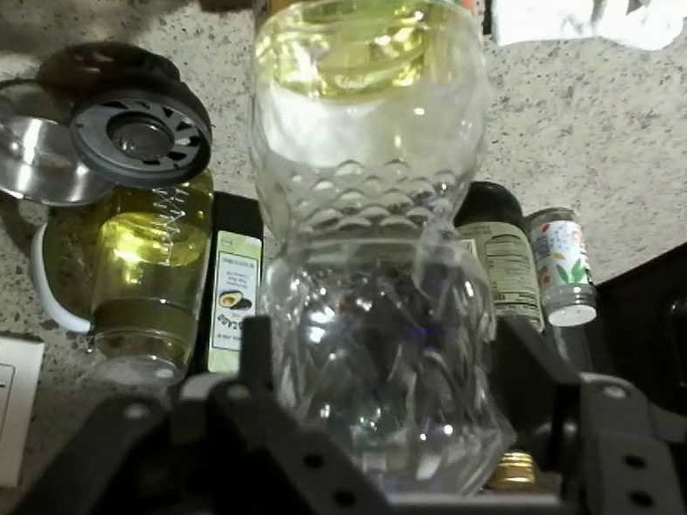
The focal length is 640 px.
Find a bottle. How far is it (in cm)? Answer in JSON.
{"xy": [568, 296], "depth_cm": 57.8}
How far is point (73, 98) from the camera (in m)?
0.471
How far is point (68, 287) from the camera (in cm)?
49.2
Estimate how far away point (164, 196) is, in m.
0.507
